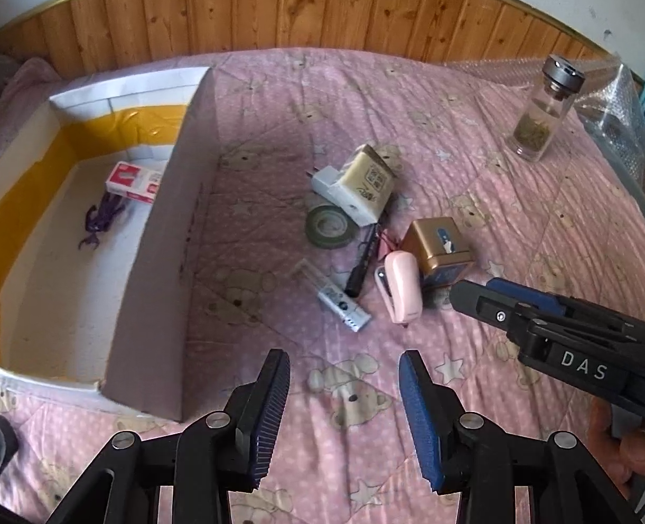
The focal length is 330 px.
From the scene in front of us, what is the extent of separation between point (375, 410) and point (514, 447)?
7.21 inches

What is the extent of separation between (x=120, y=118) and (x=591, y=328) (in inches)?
17.75

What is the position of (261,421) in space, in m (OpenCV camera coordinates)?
(-0.017, 0.042, 0.079)

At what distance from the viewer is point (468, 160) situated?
16.25 inches

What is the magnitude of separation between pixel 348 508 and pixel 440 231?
242 mm

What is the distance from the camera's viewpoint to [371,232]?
309mm

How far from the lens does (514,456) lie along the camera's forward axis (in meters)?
0.06

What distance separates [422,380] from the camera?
0.304 ft

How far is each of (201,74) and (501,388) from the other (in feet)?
1.37

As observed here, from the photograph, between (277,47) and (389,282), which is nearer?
(389,282)

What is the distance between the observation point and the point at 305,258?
0.30 metres

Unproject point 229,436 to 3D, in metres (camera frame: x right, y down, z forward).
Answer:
(-0.025, 0.044, 0.073)

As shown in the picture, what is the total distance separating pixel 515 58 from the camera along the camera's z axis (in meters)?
0.56

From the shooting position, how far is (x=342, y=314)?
26.7cm

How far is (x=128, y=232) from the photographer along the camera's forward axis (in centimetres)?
29.9

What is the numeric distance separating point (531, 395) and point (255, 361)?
0.25 m

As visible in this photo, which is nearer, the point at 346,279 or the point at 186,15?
the point at 346,279

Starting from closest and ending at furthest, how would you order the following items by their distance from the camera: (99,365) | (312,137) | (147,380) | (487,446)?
(487,446)
(147,380)
(99,365)
(312,137)

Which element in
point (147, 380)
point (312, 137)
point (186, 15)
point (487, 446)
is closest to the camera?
point (487, 446)

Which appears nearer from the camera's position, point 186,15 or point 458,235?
point 458,235

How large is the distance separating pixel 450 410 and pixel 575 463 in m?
0.04

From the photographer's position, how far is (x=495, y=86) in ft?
1.95

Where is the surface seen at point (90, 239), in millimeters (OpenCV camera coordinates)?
(-244, -26, 279)
